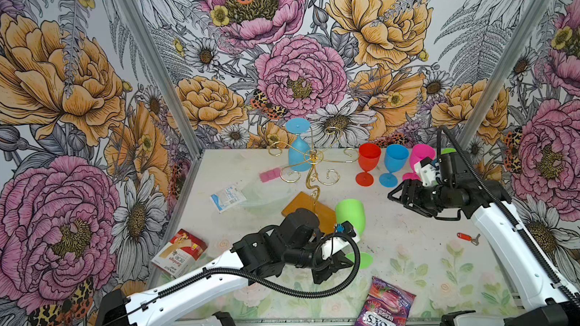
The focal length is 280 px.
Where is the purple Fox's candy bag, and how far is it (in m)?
(383, 314), 0.786 m
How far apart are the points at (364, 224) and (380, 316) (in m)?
0.275
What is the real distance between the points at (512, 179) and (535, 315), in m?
0.685
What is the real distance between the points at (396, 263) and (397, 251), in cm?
4.7
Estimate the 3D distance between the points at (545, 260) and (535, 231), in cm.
52.9
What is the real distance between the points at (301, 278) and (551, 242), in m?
0.749
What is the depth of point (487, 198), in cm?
51.6
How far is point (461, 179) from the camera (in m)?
0.594
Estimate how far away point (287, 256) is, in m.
0.564
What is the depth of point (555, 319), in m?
0.384
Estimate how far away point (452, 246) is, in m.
0.944
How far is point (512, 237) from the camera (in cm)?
46.9
